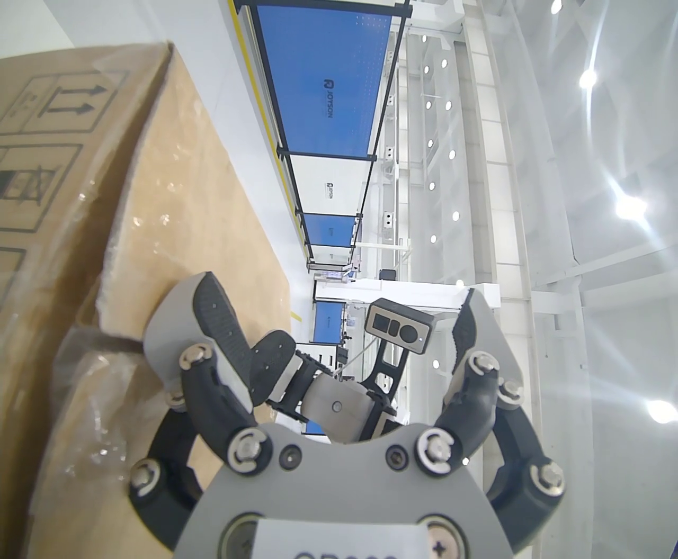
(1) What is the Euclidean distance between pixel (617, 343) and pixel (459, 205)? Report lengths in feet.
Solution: Roughly 13.5 feet
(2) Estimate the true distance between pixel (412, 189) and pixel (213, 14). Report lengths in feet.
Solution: Roughly 21.3 feet
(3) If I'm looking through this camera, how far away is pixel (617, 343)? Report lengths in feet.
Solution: Roughly 10.9 feet
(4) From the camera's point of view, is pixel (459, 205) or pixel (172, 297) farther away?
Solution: Pixel (459, 205)
